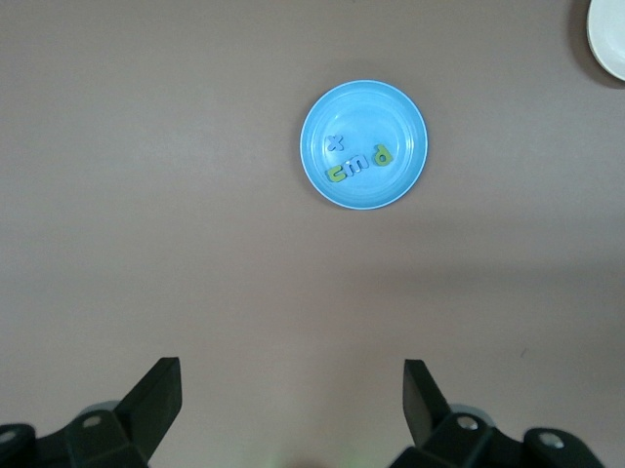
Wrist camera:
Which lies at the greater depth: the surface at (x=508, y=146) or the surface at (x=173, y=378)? surface at (x=508, y=146)
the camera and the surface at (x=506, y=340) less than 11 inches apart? No.
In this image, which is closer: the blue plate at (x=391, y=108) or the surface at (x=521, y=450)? surface at (x=521, y=450)
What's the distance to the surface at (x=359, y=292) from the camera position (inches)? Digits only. 26
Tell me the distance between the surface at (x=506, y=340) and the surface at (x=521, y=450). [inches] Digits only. 25
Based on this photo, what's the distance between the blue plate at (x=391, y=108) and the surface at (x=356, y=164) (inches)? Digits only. 4
